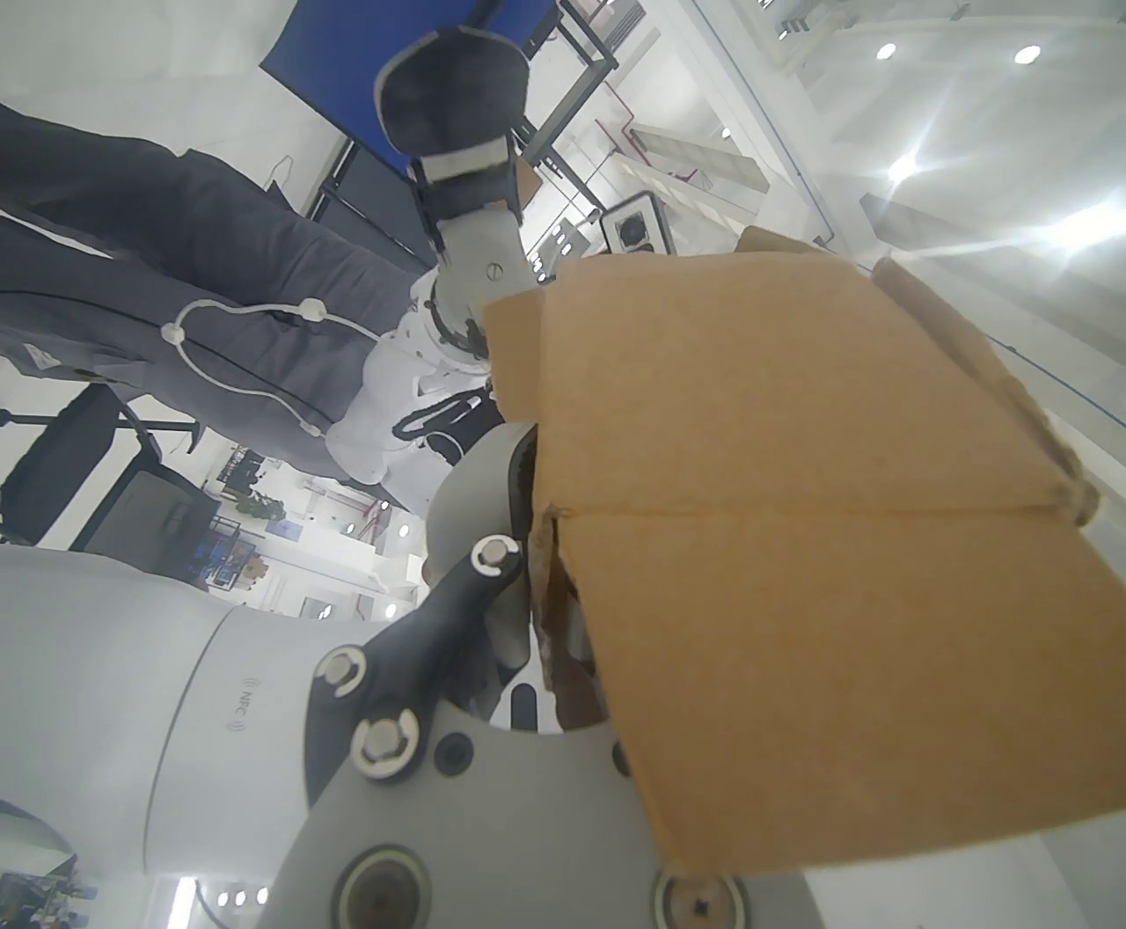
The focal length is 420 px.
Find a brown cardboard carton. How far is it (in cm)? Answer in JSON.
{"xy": [858, 630], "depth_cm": 6.1}
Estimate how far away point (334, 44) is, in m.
0.41
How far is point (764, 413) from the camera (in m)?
0.08
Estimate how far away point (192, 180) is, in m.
0.63
